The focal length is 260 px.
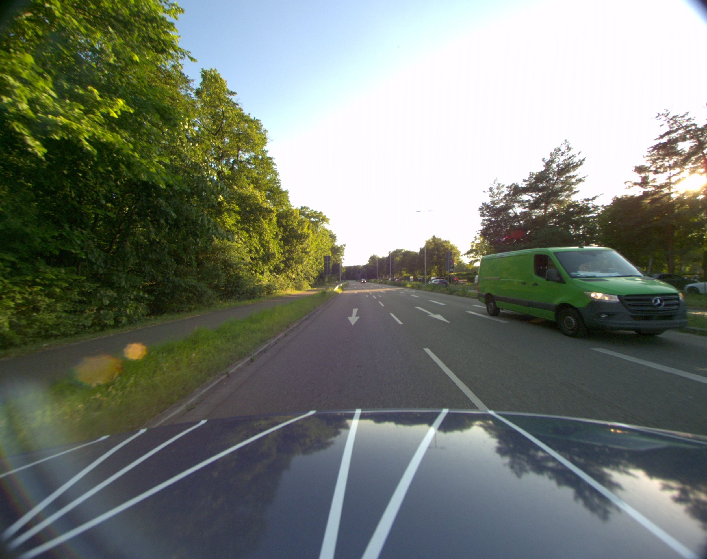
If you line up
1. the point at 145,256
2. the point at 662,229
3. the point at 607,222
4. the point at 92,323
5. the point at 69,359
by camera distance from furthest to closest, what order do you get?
1. the point at 607,222
2. the point at 662,229
3. the point at 145,256
4. the point at 92,323
5. the point at 69,359

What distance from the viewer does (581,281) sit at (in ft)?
21.9

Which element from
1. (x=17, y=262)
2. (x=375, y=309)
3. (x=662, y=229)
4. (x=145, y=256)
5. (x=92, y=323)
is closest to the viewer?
(x=17, y=262)

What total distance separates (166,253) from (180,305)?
9.80ft

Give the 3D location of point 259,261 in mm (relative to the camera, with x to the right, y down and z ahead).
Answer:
(-6930, -1335, 19089)

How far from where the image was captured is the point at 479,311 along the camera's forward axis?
10.5 m

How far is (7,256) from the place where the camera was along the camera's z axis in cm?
620

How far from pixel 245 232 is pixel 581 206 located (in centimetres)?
3206

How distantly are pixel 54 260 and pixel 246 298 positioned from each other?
12.1 metres

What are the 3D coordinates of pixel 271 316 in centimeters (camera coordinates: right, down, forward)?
(-326, 146, 1026)

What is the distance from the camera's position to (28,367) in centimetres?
488

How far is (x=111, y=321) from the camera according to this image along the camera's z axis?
784 centimetres

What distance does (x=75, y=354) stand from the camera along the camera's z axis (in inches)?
224

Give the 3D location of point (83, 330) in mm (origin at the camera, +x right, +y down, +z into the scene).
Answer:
(-7421, 1407, 7228)

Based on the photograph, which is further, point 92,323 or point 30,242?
point 92,323

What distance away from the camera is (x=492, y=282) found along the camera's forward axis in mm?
9559

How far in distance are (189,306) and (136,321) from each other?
157 inches

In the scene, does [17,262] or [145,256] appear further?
[145,256]

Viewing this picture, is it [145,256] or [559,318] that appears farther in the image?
[145,256]

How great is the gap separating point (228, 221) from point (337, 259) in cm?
6247

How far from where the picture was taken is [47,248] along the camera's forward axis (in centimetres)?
680

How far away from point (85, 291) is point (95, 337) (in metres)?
1.38

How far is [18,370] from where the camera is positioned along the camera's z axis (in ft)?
15.6
